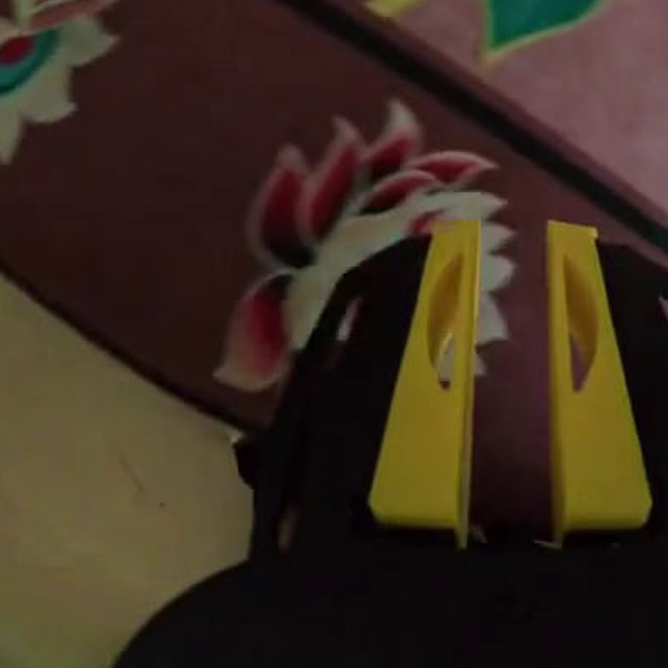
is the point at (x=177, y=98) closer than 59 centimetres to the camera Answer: yes
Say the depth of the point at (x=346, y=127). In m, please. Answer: Close to 0.311 metres.
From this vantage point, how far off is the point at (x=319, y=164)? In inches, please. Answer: Maybe 12.2 inches.
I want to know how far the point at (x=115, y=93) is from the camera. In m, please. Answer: 0.296 metres, roughly.
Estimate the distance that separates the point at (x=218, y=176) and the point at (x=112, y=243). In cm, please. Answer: Best guess: 8.3 centimetres.
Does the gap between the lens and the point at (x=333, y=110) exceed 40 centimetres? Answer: no
